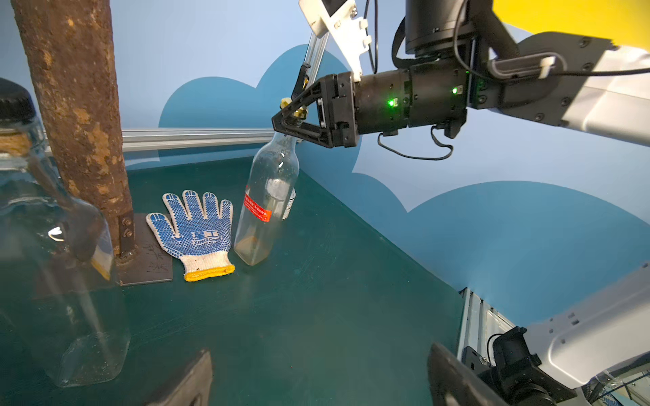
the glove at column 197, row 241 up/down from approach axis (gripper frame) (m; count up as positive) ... -0.115
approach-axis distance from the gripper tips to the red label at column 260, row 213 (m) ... 0.253
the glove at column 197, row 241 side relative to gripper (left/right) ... left
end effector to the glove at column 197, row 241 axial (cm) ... 26.7
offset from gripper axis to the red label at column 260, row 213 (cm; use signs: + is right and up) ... [-9.1, -6.0]
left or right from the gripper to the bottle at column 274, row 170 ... left
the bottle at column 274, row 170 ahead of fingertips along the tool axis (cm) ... 25.2
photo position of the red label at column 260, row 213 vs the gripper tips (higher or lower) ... higher
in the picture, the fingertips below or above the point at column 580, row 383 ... above
